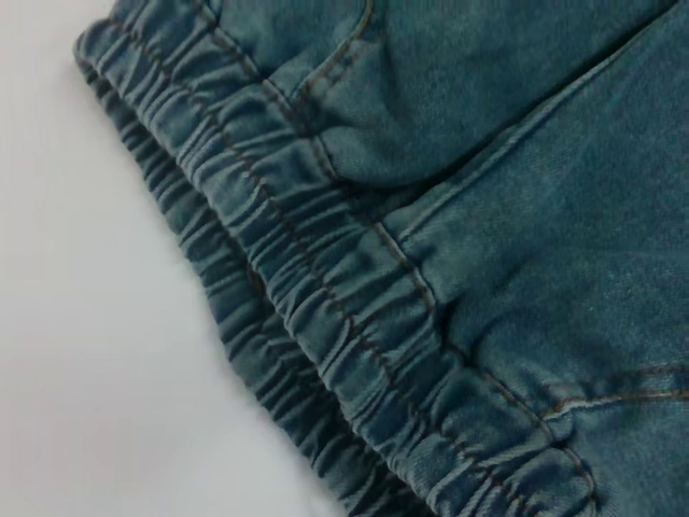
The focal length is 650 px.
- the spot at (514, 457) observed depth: 220mm
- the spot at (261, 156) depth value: 236mm
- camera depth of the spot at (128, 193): 248mm
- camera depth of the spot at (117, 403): 239mm
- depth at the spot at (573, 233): 239mm
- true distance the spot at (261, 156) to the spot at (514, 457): 135mm
